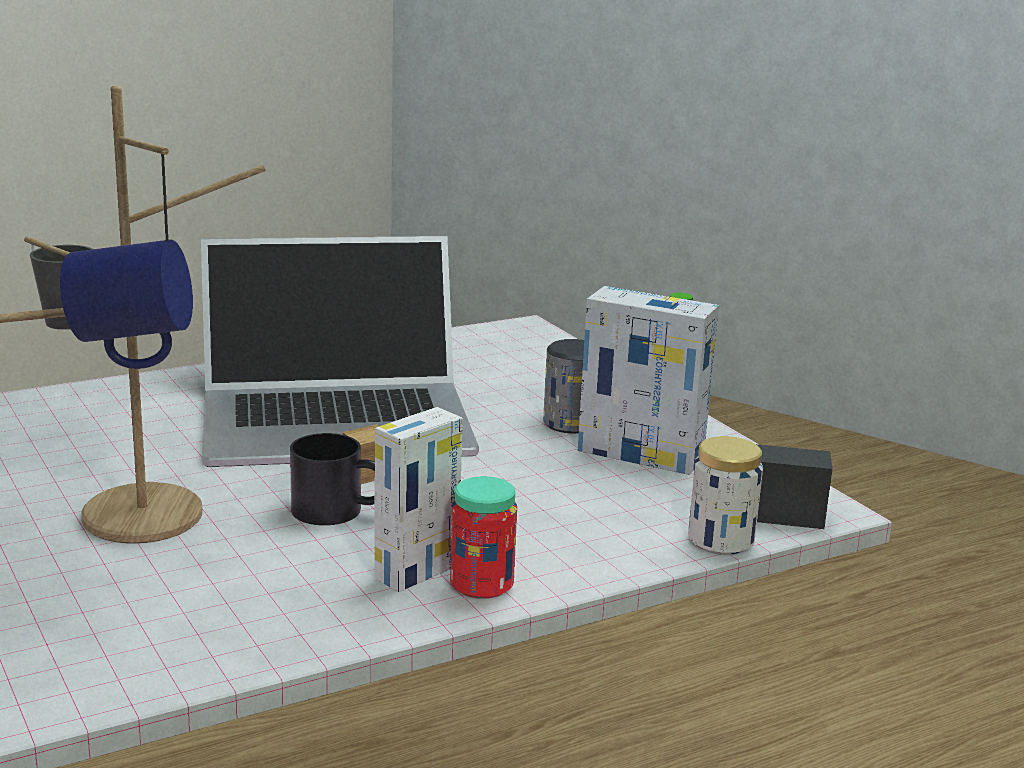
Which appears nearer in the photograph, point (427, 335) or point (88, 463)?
point (88, 463)

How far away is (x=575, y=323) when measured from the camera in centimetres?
476.9

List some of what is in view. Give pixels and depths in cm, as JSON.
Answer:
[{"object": "mug", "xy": [127, 295], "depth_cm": 135.1}, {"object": "block", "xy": [794, 486], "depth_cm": 162.1}]

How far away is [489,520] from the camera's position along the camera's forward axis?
55.76 inches

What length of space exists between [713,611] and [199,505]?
1909mm

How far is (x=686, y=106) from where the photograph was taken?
4.31 m

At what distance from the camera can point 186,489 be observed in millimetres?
1635

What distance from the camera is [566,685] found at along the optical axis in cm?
296.6

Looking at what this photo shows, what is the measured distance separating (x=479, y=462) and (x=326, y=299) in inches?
14.43

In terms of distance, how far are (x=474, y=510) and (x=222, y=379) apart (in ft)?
2.11

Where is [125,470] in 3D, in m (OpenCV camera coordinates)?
(-0.470, 0.105, 1.708)

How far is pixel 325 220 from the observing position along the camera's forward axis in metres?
4.77

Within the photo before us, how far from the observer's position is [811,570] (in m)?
3.48

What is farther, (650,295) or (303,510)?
(650,295)

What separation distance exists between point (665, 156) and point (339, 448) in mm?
2950

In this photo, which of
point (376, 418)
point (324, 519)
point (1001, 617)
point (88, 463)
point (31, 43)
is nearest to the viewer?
point (324, 519)

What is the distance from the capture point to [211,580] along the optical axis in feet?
4.82

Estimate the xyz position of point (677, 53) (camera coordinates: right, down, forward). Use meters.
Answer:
(0.504, -1.006, 4.279)
